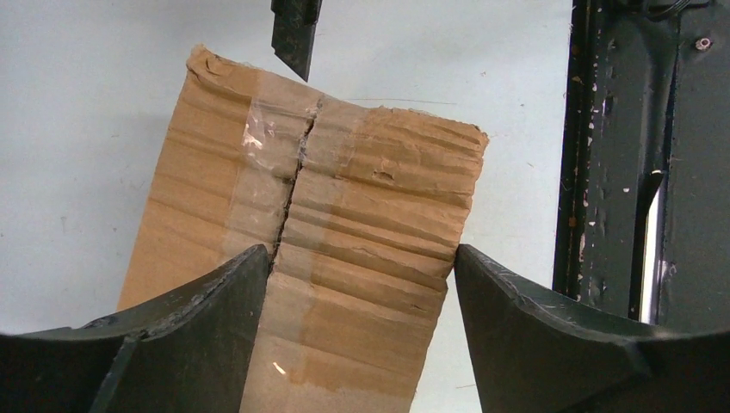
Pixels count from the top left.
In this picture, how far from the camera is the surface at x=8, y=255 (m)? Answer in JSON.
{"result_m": 0.441}

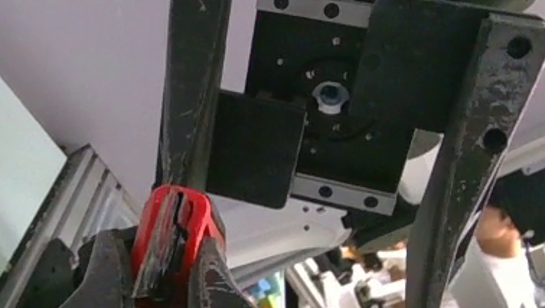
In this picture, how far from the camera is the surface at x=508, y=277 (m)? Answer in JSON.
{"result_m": 1.135}

